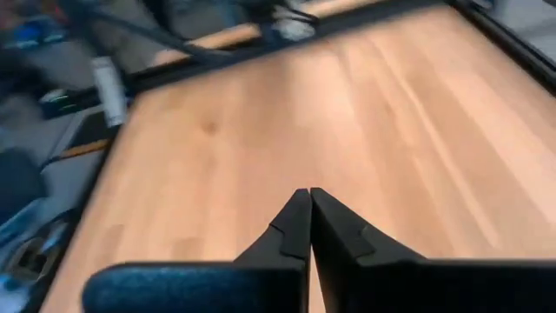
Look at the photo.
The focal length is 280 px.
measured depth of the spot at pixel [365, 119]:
44.0 cm.
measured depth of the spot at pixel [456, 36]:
51.1 cm.
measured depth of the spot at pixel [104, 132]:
64.3 cm.
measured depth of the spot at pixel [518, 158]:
32.9 cm.
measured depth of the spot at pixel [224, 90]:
61.7 cm.
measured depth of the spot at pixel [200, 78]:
68.6 cm.
